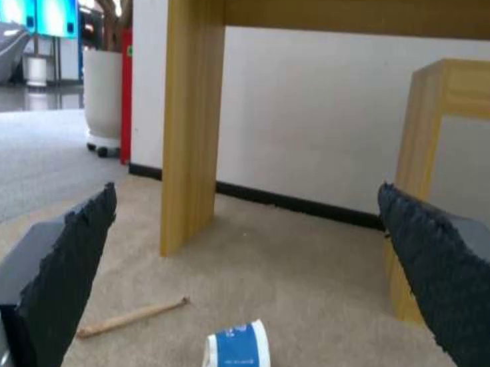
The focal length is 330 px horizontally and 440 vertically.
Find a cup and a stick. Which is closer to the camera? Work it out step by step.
Cup: pixel (237, 353), depth ≈ 59.2 cm
Stick: pixel (132, 317), depth ≈ 71.3 cm
Depths: 59.2 < 71.3
Closer to the camera: cup
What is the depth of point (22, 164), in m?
1.72
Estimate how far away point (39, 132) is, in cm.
254.1
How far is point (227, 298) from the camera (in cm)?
83.7
